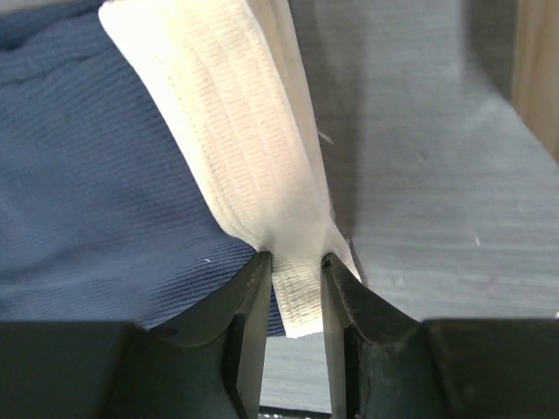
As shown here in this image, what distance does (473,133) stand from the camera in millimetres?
111

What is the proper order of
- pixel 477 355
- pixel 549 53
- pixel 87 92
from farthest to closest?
pixel 87 92, pixel 549 53, pixel 477 355

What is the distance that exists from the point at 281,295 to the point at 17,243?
11.6 cm

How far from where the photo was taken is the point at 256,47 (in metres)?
0.109

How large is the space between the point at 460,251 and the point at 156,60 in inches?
4.80

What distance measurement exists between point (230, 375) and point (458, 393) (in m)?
0.048

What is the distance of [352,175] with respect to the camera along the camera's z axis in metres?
0.127

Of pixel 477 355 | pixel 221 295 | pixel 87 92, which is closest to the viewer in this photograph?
pixel 477 355

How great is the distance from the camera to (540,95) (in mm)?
83

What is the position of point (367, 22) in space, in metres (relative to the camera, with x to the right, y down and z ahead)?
(0.024, -0.050, 0.100)

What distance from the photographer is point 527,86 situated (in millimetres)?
91

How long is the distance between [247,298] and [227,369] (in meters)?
0.031

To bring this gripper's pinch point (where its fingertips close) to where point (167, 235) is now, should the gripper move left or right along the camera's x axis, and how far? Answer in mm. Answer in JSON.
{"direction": "left", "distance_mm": 49}

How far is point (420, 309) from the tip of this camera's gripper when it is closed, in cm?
6.0

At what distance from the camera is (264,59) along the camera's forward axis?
111 mm

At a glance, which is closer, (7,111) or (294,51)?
(294,51)

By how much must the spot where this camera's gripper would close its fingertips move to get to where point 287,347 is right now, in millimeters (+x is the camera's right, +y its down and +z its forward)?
(-1, 50, 40)

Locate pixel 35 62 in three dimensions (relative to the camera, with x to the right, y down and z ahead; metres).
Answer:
(-0.077, -0.047, 0.124)

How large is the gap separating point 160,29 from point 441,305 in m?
0.144

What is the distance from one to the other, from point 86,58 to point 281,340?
144mm

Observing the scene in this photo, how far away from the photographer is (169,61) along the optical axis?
0.378 feet

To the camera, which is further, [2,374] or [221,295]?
[221,295]

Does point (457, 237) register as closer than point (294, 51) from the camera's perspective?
No

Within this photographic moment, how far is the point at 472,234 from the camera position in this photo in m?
0.131

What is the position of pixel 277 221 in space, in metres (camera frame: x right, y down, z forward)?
(-0.001, 0.004, 0.141)

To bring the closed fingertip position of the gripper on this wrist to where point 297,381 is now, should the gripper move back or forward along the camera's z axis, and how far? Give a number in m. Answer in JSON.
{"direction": "forward", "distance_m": 0.056}

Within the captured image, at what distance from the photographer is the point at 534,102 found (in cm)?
8.6
